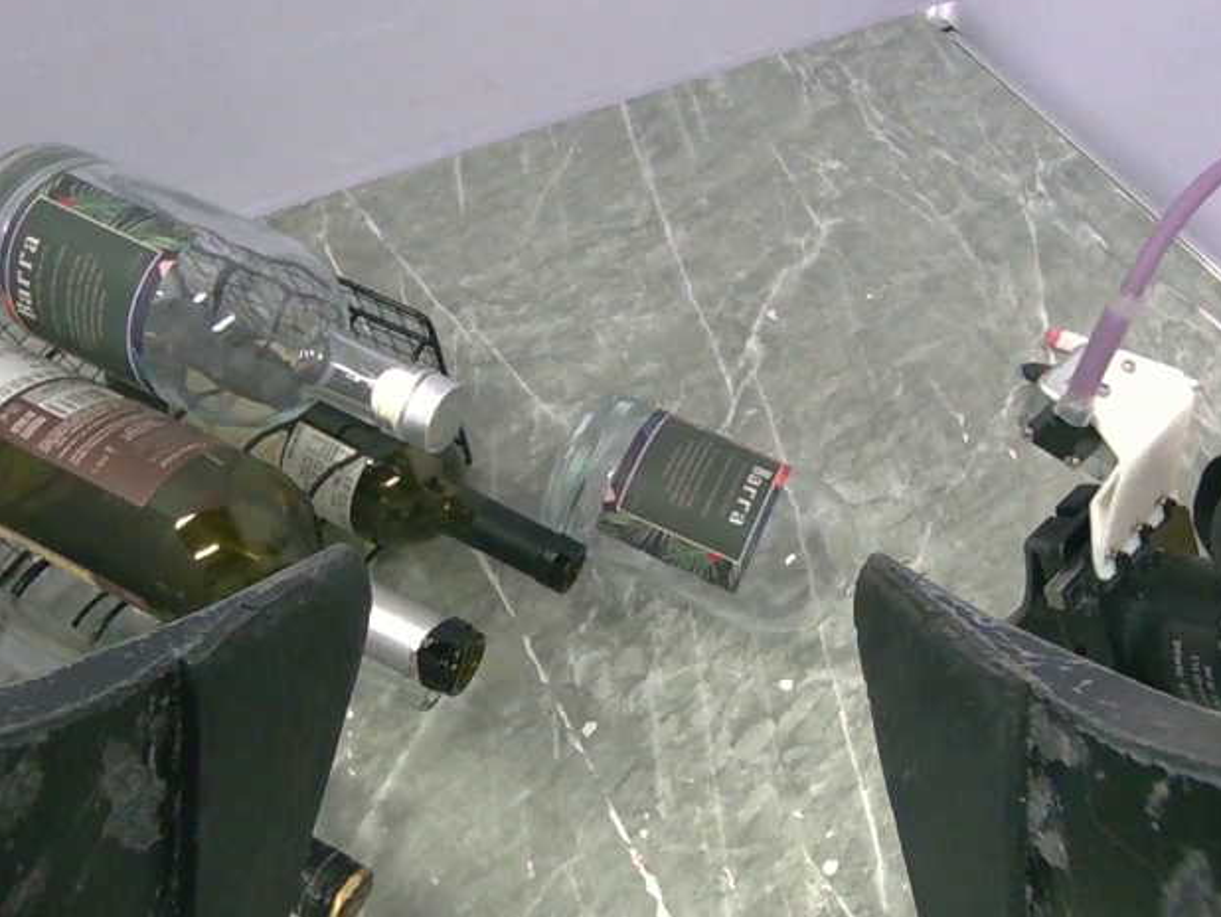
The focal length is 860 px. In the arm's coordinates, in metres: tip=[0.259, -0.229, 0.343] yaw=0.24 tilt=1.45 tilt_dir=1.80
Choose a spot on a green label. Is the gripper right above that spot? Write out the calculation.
Green label: at (696, 487)
Where the gripper would land: (577, 850)
Offset right in the picture ≈ 0.052 m
Offset up in the picture ≈ 0.166 m
Picture right, in the arm's axes = (cos(yaw), sin(yaw)) = (cos(0.24), sin(0.24)) = (0.971, 0.238)
Picture up, in the arm's axes = (-sin(yaw), cos(yaw)) = (-0.238, 0.971)
Move = offset right * picture right + offset up * picture up = 0.052 * (0.971, 0.238) + 0.166 * (-0.238, 0.971) = (0.011, 0.174) m
Goal = tip + move = (0.259, -0.229) + (0.011, 0.174) = (0.270, -0.055) m
Length of the move = sqrt(0.011^2 + 0.174^2) = 0.174 m
Lined up (within 0.02 m)? 0.174 >= 0.02, so no
